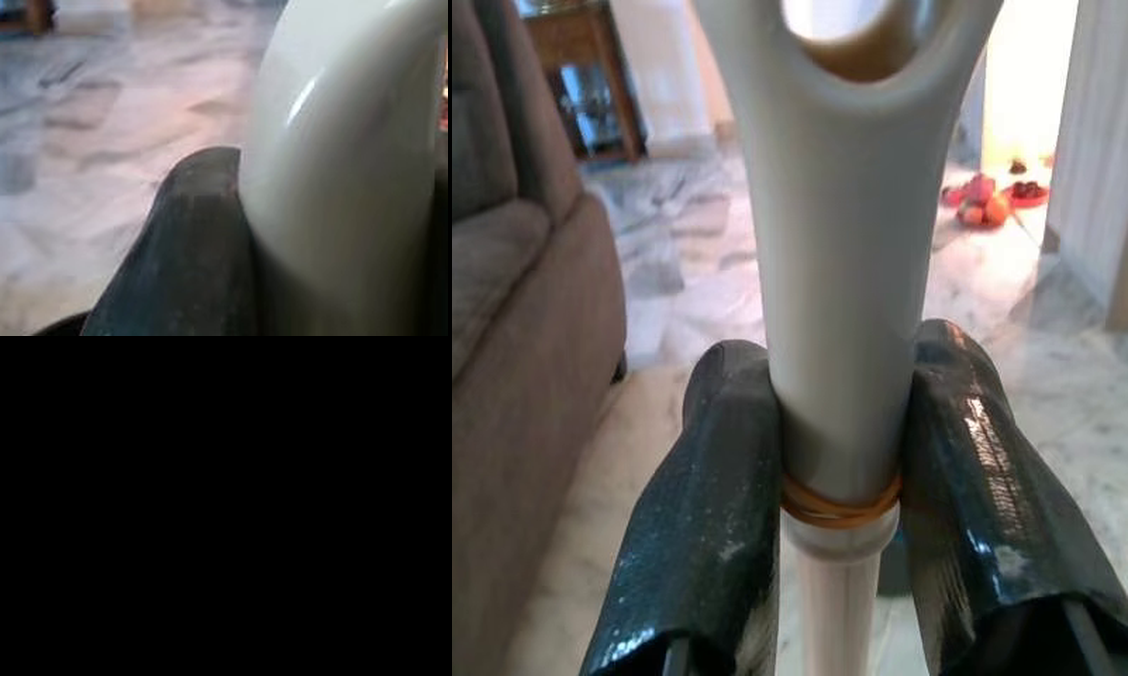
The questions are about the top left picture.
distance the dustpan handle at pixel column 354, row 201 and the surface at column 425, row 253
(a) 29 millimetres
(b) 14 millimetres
b
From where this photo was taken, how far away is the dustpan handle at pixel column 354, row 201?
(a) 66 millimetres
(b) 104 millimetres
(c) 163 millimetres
a
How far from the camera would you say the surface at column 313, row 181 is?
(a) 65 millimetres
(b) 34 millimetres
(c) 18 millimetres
a
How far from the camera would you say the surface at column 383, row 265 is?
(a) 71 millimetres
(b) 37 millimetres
a
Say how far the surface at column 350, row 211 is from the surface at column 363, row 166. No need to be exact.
5 millimetres
